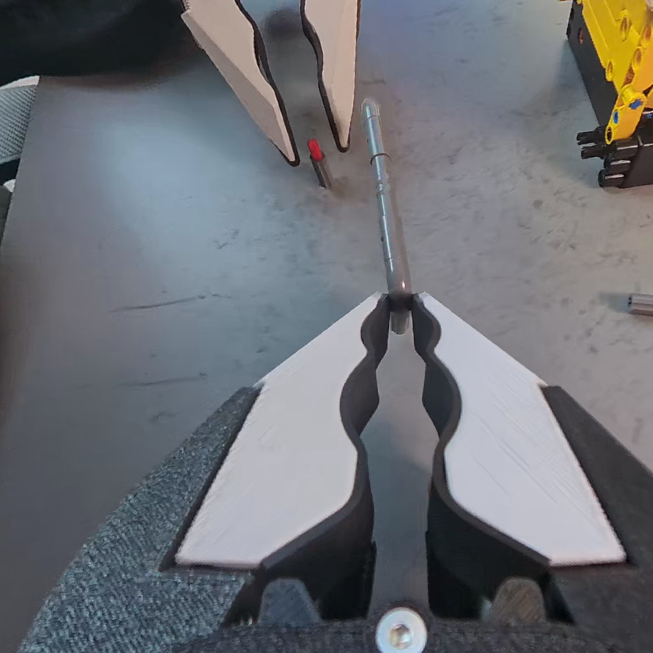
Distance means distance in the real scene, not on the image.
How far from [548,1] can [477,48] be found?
2.02 inches

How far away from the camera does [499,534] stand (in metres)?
0.062

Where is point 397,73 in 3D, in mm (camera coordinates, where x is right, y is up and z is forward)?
(41, 134, 244)

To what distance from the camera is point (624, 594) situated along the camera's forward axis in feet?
0.170

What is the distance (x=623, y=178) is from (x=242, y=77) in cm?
16.3

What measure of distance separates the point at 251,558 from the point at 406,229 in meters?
0.161

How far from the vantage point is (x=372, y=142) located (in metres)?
0.171

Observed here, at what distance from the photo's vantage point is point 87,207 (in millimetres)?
258

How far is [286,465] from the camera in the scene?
7.9 cm

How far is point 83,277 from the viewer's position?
9.32 inches

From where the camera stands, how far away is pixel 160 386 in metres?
0.199

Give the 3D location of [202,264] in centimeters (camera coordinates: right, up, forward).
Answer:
(-5.3, 2.7, 22.2)

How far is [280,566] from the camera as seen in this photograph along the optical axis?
6.4 cm

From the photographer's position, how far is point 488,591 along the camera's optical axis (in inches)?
2.69

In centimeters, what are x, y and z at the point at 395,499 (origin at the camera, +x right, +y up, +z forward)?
(2.5, -6.0, 15.2)
